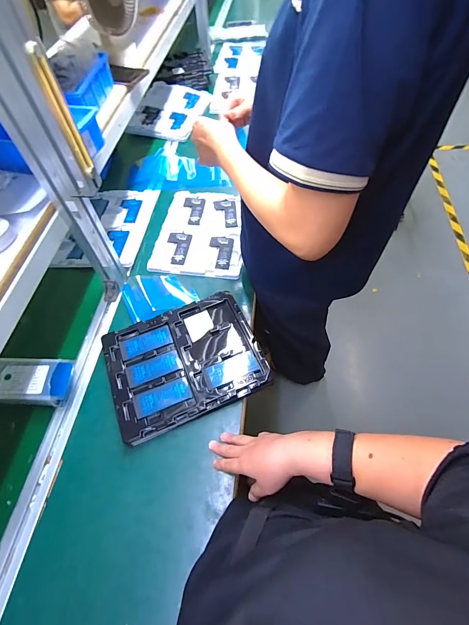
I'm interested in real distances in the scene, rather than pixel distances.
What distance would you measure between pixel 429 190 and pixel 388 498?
2.231 metres

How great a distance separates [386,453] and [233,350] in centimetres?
30.6

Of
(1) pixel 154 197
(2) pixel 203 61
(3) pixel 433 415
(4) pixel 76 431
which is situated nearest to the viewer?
(4) pixel 76 431

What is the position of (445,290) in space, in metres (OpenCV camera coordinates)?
(1.068, -0.109, 1.600)

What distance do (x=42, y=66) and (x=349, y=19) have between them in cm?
35.2

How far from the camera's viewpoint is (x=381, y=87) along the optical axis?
25.5 cm

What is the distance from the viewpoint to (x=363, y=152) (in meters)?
0.299

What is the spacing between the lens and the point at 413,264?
5.584 ft

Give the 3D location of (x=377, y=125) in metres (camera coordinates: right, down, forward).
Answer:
(0.128, -0.167, 0.282)

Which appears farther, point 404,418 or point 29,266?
point 404,418

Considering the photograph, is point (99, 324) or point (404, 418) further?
point (404, 418)

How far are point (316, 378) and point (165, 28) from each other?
1.304 meters

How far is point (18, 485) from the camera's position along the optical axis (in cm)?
51.1

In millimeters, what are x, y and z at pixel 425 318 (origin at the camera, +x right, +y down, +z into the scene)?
(972, 33, 1607)

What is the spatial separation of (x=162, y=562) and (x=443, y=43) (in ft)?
2.180

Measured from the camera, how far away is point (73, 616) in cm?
42.0

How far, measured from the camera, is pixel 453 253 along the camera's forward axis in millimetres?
1681

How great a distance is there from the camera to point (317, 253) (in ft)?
1.293

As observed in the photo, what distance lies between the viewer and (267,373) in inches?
22.55

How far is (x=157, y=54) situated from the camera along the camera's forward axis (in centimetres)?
90.2

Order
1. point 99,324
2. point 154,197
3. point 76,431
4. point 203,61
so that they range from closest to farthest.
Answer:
1. point 76,431
2. point 99,324
3. point 154,197
4. point 203,61

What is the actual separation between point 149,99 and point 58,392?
3.534 feet

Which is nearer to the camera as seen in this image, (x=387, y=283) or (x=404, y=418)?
(x=404, y=418)
